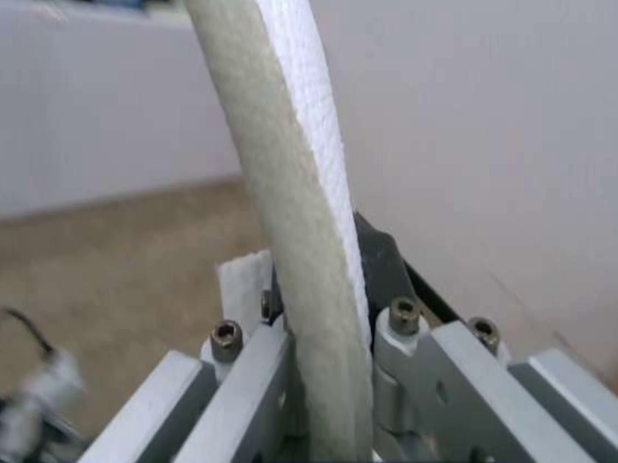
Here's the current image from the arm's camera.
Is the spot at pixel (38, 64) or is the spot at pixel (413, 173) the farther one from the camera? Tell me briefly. The more distant is the spot at pixel (413, 173).
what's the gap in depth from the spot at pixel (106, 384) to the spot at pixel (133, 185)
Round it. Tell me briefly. By about 30 centimetres.
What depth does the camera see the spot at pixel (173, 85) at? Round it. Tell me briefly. 99 centimetres or so.
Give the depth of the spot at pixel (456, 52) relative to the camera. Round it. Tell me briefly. Roughly 105 centimetres from the viewpoint.
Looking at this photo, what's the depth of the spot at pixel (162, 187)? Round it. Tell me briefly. Roughly 110 centimetres.
